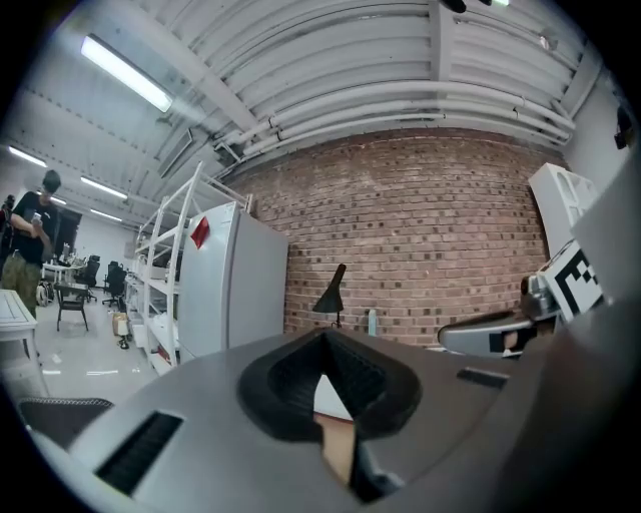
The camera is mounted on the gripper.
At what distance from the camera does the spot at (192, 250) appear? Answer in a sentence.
The camera sees the spot at (192, 250) at a depth of 73.5 centimetres.
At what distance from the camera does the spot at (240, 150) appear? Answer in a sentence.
The camera sees the spot at (240, 150) at a depth of 140.0 centimetres.
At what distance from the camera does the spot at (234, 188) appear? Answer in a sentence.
The camera sees the spot at (234, 188) at a depth of 168.9 centimetres.
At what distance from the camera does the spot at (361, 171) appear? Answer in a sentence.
The camera sees the spot at (361, 171) at a depth of 113.5 centimetres.
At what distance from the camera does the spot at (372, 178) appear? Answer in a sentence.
The camera sees the spot at (372, 178) at a depth of 109.1 centimetres.
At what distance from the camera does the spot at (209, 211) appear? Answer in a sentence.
The camera sees the spot at (209, 211) at a depth of 73.1 centimetres.
